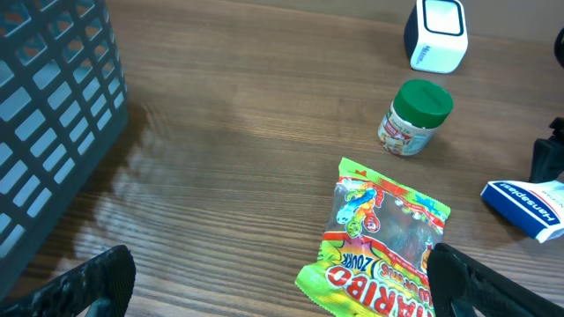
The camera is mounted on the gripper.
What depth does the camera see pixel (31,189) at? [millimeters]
240 mm
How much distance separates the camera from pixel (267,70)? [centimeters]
48.5 cm
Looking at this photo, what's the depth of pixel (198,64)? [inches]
18.7 in
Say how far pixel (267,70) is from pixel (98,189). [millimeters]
308 mm
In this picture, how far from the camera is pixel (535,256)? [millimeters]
326 mm
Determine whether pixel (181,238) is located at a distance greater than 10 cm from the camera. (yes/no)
yes
